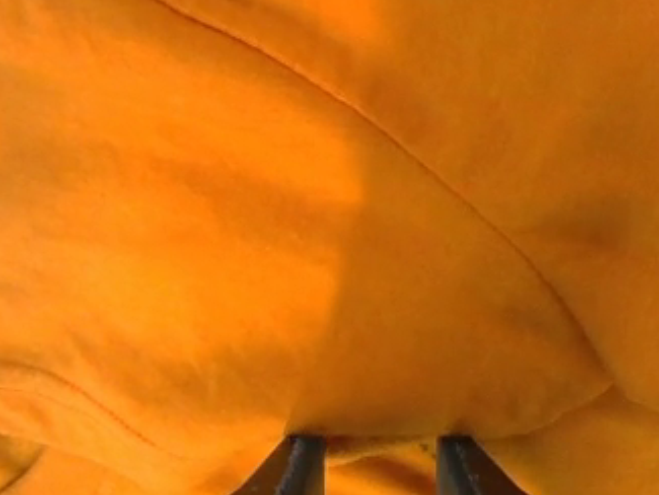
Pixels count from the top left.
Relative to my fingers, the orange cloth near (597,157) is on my right.
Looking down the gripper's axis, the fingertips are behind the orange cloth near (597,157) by 13 mm.
